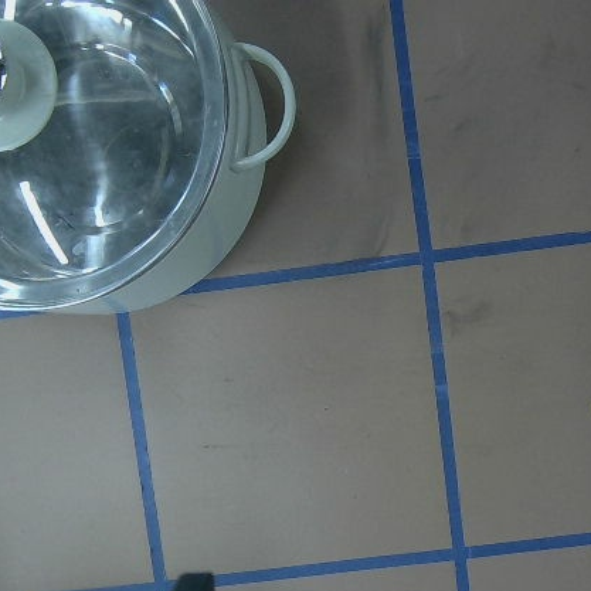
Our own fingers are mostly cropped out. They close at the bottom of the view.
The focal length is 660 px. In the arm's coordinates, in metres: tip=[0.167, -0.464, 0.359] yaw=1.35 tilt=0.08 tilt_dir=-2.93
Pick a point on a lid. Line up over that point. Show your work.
Lid: at (64, 152)
Where the gripper would land: (394, 403)
Error right in the image ≈ -0.210 m
Error up in the image ≈ 0.179 m
Image right, in the arm's axes = (cos(yaw), sin(yaw)) = (cos(1.35), sin(1.35)) = (0.219, 0.976)
Image up, in the arm's axes = (-sin(yaw), cos(yaw)) = (-0.976, 0.219)
Move = error right · image right + error up · image up = -0.210 · (0.219, 0.976) + 0.179 · (-0.976, 0.219) = (-0.221, -0.166) m
Target = tip + move = (0.167, -0.464) + (-0.221, -0.166) = (-0.054, -0.630) m
Length of the move = √((-0.221)² + (-0.166)²) = 0.276 m
Lined up already (within 0.02 m)? 0.276 ≥ 0.02, so no
